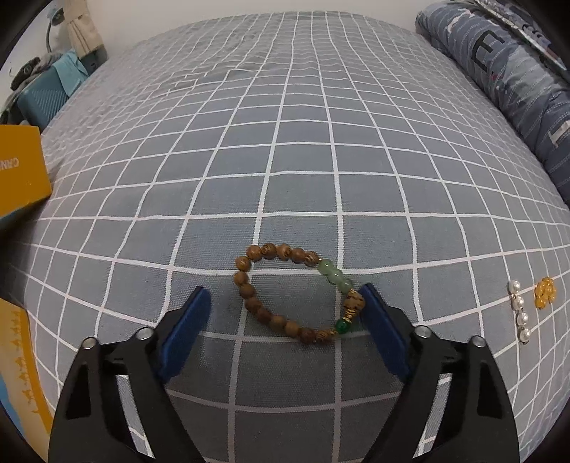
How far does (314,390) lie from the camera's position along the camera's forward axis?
0.267 feet

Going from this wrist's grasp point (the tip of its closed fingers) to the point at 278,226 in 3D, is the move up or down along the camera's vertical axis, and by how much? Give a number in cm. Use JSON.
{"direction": "up", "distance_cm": 3.9}

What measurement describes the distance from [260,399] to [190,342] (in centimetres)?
4.2

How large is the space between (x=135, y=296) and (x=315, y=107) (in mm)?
238

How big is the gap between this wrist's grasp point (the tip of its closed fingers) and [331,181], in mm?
81

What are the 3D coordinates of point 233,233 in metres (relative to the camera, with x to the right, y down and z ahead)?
(-0.030, 0.000, 0.127)

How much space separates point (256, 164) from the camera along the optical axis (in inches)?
6.24

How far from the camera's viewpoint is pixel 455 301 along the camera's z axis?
0.097m

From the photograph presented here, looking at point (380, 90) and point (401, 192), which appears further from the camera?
point (380, 90)

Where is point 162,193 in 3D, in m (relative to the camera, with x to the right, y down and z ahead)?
(-0.093, -0.031, 0.148)

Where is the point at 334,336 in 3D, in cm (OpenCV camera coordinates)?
(2.5, 4.9, 9.5)

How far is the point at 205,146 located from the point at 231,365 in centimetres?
17.0

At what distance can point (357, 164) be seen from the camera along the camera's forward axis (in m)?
0.157

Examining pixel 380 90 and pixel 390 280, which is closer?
pixel 390 280

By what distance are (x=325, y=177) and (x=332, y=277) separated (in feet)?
0.241

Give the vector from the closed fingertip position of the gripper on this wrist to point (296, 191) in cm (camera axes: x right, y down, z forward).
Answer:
(0.9, -6.3, 1.2)

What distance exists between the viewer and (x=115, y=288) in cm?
10.8

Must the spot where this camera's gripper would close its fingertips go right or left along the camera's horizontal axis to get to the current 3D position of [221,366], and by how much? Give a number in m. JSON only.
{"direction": "left", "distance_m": 0.029}

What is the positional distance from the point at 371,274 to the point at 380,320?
0.034 metres

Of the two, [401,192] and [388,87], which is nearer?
[401,192]

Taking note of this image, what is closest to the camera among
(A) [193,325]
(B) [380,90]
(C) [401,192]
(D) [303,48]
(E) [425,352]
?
(E) [425,352]

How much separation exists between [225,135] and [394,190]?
15.1cm

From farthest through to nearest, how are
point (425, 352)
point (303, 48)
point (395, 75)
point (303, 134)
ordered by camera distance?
1. point (303, 48)
2. point (395, 75)
3. point (303, 134)
4. point (425, 352)

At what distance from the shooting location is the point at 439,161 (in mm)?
162

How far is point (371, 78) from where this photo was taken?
10.81 inches

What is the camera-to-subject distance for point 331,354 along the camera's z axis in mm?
91

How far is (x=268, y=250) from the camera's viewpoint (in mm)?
117
